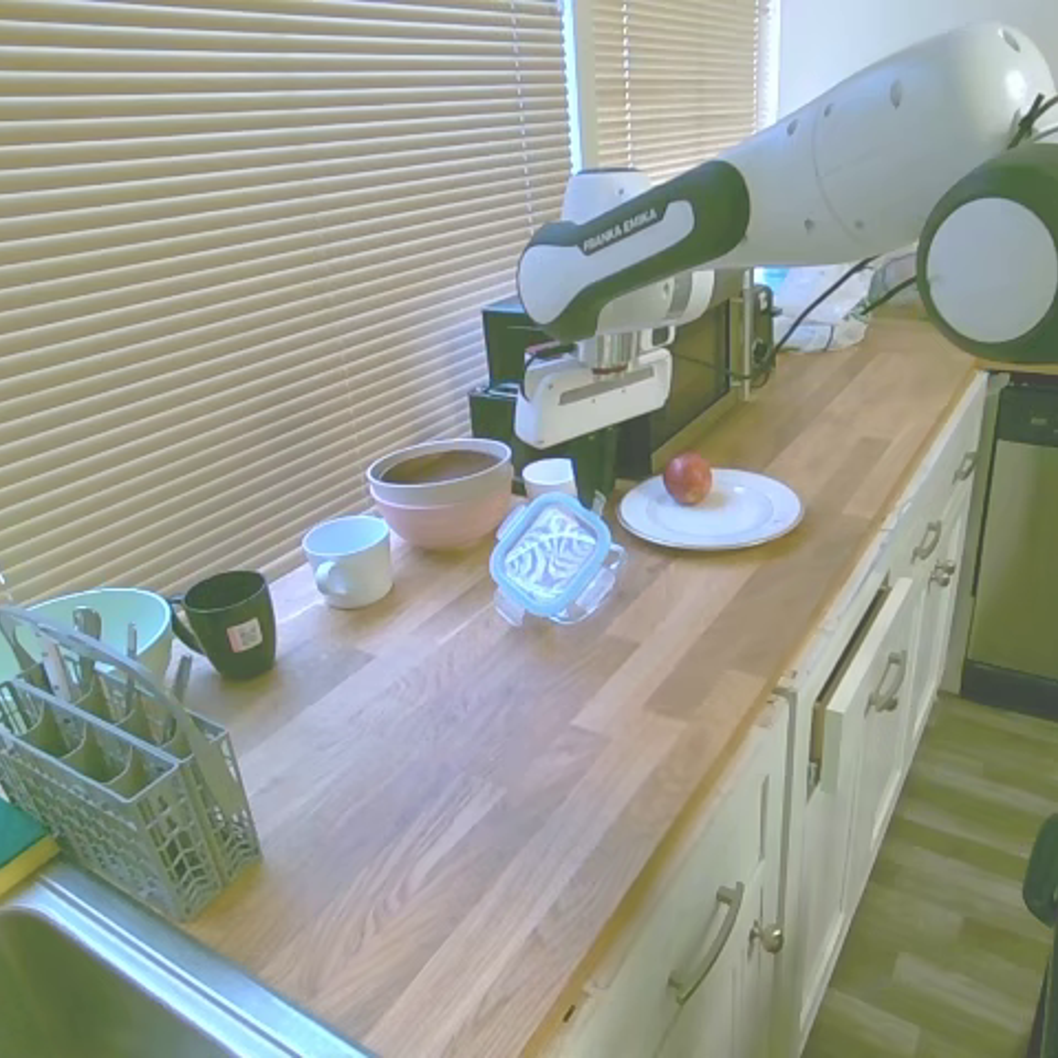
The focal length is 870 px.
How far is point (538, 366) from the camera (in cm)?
83.8
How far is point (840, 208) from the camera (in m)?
0.541
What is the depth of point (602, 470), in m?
0.952
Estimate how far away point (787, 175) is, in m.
0.551
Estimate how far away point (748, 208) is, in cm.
56.7
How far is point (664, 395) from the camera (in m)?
0.966
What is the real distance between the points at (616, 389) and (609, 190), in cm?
20.3
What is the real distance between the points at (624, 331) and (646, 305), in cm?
3.1
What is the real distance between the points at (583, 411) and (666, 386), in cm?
12.7
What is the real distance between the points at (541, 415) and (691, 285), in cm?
19.3
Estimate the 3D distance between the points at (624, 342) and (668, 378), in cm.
11.8
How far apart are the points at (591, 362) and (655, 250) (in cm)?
24.6
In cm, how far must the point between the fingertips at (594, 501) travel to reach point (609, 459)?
5.4
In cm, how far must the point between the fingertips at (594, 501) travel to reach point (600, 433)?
8.8
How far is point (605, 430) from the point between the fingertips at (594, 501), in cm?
8.9
